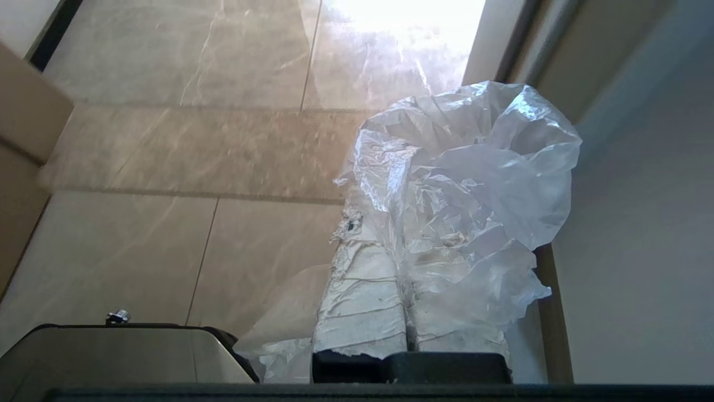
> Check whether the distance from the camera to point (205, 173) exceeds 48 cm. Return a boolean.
True
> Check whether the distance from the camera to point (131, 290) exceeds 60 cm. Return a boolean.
True
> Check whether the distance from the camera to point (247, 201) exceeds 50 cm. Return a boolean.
True
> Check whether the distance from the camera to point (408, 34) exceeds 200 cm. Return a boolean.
False
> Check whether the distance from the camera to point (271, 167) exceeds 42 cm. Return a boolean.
True
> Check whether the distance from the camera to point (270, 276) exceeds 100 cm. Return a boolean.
False
